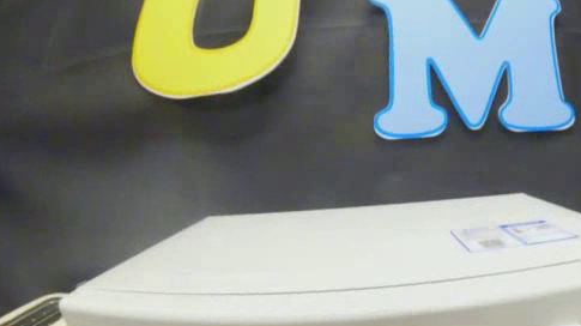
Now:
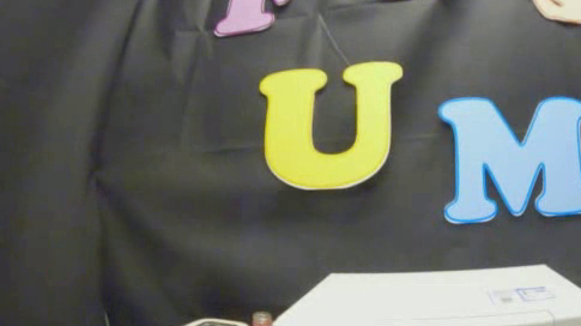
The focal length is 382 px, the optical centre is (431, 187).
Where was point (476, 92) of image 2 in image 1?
out of view
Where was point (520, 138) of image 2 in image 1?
[477, 30]
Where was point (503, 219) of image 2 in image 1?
[456, 134]
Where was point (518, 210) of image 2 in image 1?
[475, 122]
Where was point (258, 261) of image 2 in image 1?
[123, 209]
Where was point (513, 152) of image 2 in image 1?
[468, 47]
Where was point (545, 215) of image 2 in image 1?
[512, 129]
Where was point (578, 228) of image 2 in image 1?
[554, 149]
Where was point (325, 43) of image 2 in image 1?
out of view
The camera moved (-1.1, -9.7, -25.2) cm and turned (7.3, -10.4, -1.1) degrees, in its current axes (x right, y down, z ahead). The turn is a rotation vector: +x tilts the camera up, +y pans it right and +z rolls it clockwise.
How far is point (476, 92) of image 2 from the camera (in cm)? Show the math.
In image 1: out of view, so can't triangulate
Estimated depth ≈ 90.0 cm
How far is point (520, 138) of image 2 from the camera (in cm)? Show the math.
In image 1: (477, 30)
Lens distortion: too large to triangulate
Estimated depth ≈ 88.6 cm
